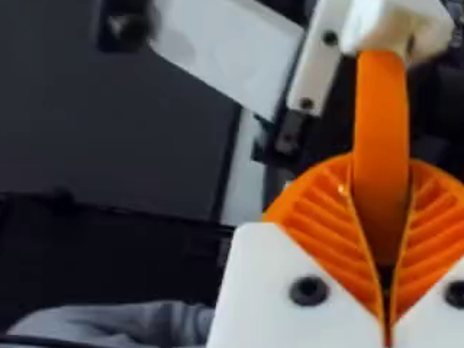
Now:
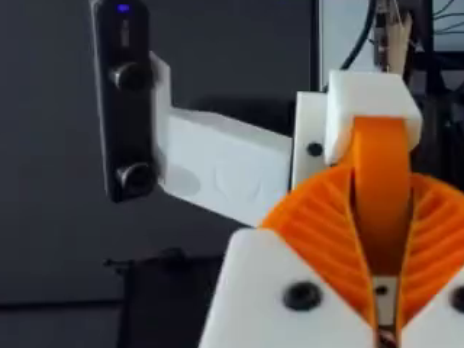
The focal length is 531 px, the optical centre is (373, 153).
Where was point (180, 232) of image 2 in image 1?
[73, 175]
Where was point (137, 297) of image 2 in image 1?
[8, 234]
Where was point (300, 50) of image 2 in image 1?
hidden
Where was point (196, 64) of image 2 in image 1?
hidden
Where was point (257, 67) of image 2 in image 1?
hidden
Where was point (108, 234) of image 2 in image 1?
out of view
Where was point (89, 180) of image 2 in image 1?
out of view
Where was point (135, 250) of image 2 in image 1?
[17, 184]
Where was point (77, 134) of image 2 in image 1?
out of view
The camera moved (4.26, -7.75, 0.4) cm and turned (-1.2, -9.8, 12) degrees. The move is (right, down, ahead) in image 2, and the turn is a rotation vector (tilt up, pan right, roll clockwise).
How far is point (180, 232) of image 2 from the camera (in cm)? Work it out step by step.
In image 1: (73, 175)
Lens distortion: small
With the camera's turn undone = (73, 175) rotated by (1.2, 9.8, -12) degrees = (192, 211)
Disparity in y = 211 - 232 = -21 px
Pixels from centre = 211 - 153 = 58 px
Depth = (focal length × move down - pixels from centre × move ahead) / disparity = (531 × (-7.75) - 58 × 0.4) / (-21) = (-4115.25 - 23.2) / (-21) = -4138.45 / (-21) = 197.1 cm
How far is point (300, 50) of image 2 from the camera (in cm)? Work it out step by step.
In image 1: hidden, so can't triangulate
Depth by eye ≈ 215.2 cm
